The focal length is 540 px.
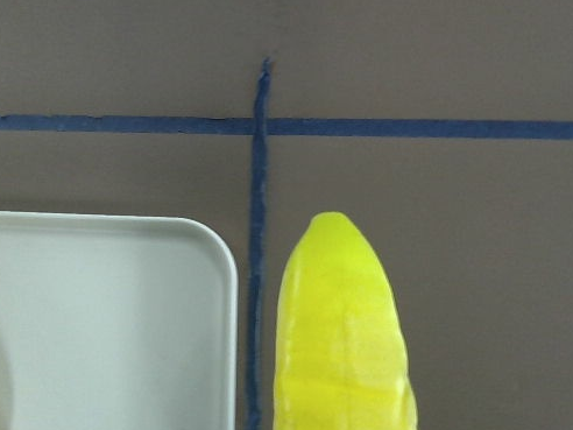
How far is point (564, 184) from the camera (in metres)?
0.28

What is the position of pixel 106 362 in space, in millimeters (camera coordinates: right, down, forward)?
(-107, 88, 324)

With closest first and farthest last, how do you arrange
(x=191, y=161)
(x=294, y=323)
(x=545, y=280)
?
1. (x=294, y=323)
2. (x=545, y=280)
3. (x=191, y=161)

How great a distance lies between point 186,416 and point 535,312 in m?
0.20

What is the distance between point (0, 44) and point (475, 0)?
290 mm

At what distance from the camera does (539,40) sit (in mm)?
287

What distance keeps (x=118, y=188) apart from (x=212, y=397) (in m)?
0.14

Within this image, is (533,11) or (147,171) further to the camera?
(147,171)

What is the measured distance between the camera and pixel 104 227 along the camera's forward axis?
1.071 ft

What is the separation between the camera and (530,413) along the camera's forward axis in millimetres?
281

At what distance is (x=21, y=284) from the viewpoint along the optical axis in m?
0.34

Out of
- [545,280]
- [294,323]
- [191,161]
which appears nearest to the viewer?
[294,323]

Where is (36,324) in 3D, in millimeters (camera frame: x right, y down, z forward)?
(-152, 67, 334)

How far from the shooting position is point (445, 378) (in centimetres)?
29.0

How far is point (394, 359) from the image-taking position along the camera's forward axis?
0.451ft

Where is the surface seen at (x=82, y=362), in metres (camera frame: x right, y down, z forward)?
(-0.122, 0.089, 0.327)

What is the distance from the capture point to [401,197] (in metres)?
0.30

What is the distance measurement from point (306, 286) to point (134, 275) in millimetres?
196

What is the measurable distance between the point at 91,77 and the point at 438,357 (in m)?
0.26

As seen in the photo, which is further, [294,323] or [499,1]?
[499,1]

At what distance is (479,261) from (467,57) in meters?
0.11

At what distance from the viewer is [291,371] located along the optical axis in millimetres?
139

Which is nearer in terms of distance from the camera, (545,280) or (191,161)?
(545,280)
